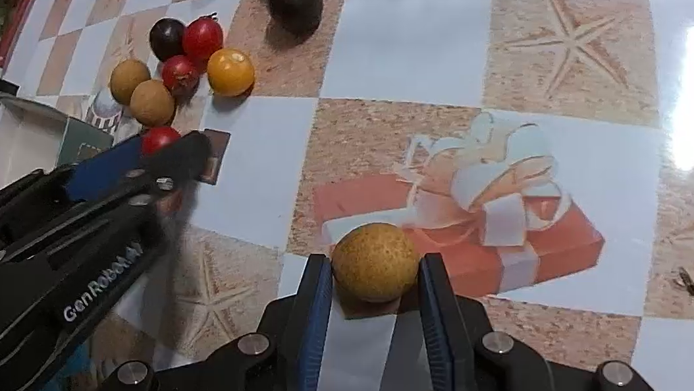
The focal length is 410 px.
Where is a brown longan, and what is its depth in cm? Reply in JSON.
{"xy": [374, 261], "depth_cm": 11.3}
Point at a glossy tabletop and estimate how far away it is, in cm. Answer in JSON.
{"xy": [581, 32], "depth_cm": 13.4}
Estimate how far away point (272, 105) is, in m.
0.174
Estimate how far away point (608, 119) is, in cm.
12.4
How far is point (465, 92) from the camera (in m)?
0.145
